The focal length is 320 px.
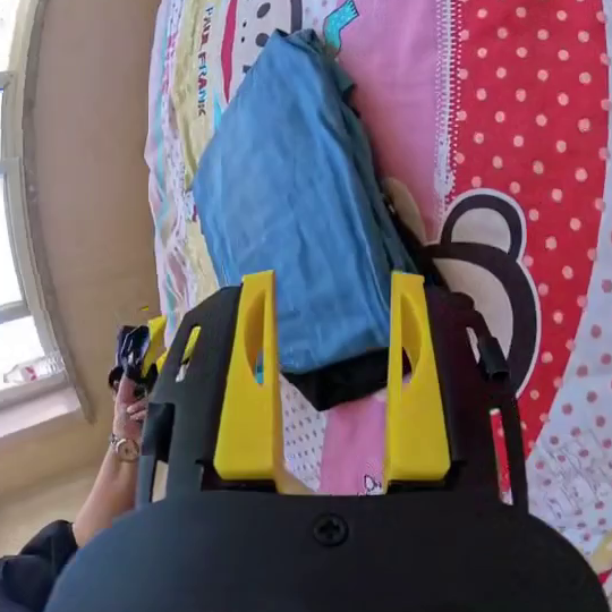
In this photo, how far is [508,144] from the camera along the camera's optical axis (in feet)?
0.544

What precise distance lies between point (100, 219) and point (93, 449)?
969mm

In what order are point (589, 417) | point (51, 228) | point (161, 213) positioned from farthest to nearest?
point (51, 228), point (161, 213), point (589, 417)

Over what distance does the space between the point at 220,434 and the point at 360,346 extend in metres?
0.225

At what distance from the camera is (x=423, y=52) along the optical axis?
183mm

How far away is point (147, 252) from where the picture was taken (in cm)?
104.3

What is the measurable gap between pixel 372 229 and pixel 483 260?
0.088 metres

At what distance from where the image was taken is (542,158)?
0.498 ft

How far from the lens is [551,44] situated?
11.8 centimetres

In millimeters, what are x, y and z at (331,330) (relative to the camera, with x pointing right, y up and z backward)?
(23, -23, -294)

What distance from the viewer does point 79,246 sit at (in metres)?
0.891

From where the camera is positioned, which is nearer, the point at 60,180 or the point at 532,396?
the point at 532,396

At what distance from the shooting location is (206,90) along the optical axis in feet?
1.284

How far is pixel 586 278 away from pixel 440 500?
18.9 centimetres

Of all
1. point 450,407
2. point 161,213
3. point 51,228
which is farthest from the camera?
point 51,228

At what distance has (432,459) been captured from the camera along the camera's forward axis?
0.061 meters

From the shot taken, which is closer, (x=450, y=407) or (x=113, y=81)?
(x=450, y=407)

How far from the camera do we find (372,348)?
283 mm

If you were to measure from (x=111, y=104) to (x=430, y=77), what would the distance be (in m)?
0.984

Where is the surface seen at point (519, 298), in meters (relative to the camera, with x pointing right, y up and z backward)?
(0.149, 0.004, -0.190)

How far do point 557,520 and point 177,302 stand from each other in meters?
0.692

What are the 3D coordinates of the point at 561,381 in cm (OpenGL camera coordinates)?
(17.7, -5.6, -17.4)
